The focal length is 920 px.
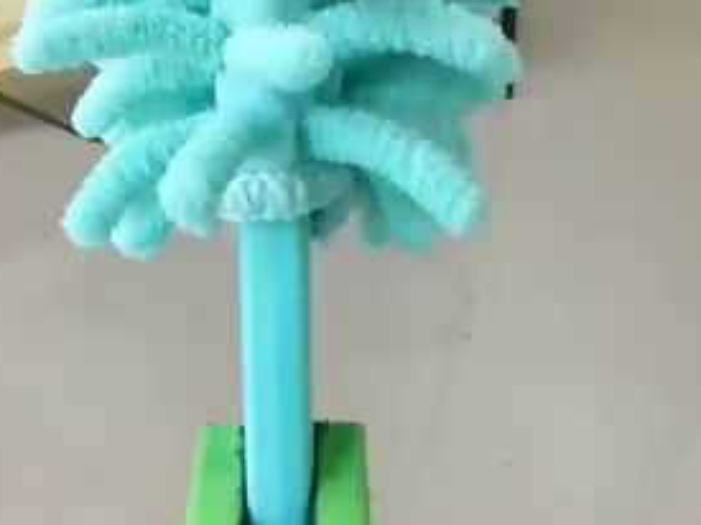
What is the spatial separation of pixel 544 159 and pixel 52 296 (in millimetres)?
471

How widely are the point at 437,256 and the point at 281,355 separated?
1.675 feet

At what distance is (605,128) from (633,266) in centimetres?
9.3

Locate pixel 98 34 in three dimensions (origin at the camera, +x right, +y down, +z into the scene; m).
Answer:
(-0.033, -0.030, 0.115)

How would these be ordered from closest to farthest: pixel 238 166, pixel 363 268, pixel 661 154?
pixel 238 166, pixel 661 154, pixel 363 268

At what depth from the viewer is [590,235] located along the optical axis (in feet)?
1.88

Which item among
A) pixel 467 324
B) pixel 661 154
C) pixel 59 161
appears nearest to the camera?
pixel 661 154

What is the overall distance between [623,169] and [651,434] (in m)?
0.17

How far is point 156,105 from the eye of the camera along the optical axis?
4.70 inches

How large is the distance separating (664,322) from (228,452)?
0.46 m

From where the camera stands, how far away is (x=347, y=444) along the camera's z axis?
0.434ft

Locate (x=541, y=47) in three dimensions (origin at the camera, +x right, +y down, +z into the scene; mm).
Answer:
(133, -147, 616)

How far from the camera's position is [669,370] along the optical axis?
0.53m

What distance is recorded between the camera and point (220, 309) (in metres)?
0.72

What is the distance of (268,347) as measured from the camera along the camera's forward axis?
0.398 feet

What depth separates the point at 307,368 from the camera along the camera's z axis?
0.12 metres

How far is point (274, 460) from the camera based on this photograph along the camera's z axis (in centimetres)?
12.3

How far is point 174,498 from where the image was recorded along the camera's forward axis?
2.302ft

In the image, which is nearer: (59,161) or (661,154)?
(661,154)

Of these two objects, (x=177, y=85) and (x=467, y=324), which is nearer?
(x=177, y=85)

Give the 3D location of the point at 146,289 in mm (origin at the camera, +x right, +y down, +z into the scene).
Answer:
(-171, 23, 761)

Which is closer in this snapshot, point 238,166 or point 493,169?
point 238,166

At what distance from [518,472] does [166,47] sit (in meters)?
0.50
